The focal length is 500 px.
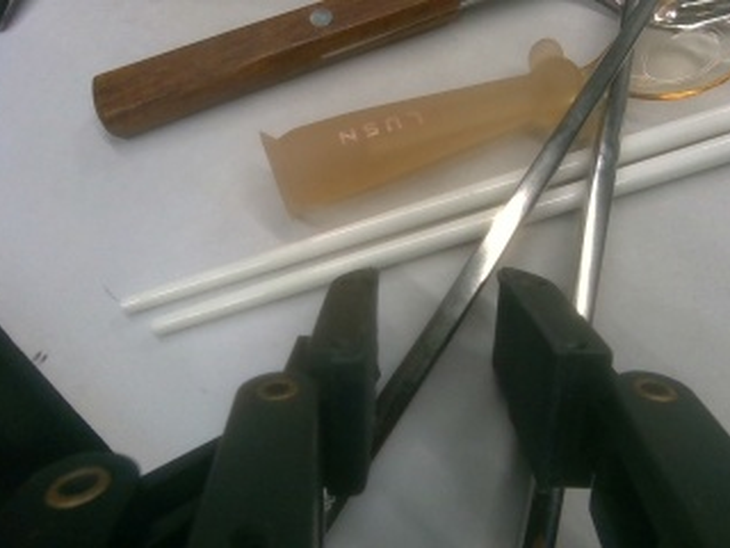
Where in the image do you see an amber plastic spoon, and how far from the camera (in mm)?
(425, 131), 113 mm

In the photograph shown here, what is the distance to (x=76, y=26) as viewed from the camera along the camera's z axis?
0.490ft

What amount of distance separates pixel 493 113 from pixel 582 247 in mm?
39

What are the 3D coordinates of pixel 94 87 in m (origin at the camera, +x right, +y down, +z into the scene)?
(-0.068, -0.047, 0.128)

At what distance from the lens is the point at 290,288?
11.7 centimetres

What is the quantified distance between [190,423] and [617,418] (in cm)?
8.6

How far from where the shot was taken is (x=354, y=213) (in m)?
0.123

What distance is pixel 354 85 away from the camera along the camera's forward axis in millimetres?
135

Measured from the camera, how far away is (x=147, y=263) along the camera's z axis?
0.403 feet

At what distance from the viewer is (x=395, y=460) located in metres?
0.104

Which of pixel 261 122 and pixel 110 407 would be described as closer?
pixel 110 407

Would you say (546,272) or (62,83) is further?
(62,83)

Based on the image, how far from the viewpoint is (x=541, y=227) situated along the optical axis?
11.8 cm

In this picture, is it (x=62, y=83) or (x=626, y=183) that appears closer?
(x=626, y=183)

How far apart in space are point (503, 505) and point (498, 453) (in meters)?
0.010

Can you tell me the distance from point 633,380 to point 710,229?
0.236 feet

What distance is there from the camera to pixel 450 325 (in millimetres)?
110

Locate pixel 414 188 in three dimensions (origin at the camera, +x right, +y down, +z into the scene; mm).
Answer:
(12, -21, 124)
